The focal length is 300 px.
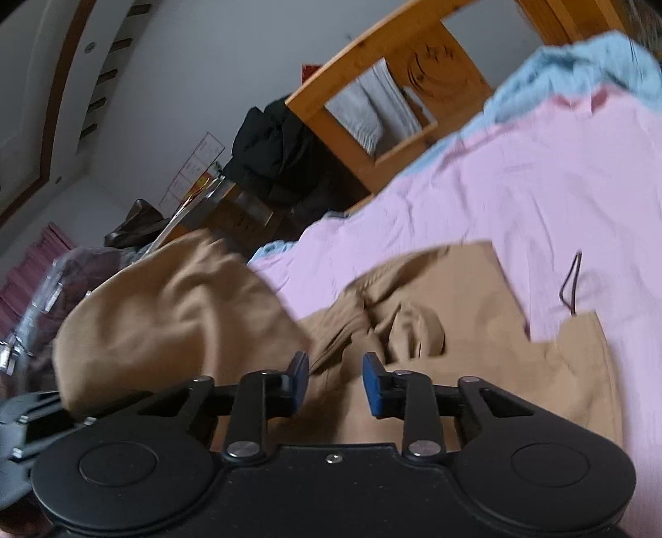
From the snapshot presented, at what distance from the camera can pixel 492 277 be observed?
9.67 inches

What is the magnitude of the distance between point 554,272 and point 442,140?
32.7 cm

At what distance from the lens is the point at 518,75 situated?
13.90 inches

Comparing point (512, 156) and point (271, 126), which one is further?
point (271, 126)

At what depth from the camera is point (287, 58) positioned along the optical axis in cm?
176.4

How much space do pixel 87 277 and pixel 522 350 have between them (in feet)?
2.565

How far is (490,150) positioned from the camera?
1.168 feet

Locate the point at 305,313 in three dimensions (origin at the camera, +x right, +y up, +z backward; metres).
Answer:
(-0.043, -0.043, -0.452)

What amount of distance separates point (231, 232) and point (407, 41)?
82.4cm

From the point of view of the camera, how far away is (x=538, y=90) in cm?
31.7

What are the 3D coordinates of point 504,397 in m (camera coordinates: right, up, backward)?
(0.049, -0.033, -0.075)

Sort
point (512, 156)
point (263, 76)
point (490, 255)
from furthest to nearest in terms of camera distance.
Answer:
point (263, 76), point (512, 156), point (490, 255)

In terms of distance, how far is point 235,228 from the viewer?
1030 millimetres

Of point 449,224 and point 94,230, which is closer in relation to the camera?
point 449,224

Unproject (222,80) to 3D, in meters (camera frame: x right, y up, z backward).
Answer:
(-0.891, 1.611, -1.934)

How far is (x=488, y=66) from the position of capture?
57.44 inches

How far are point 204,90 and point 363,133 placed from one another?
196.7cm

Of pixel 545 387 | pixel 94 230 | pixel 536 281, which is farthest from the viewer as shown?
pixel 94 230

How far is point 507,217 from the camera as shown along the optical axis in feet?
0.926

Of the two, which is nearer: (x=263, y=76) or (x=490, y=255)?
(x=490, y=255)

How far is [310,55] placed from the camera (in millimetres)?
1728

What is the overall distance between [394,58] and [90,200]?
3770mm

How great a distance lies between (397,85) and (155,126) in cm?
255.9
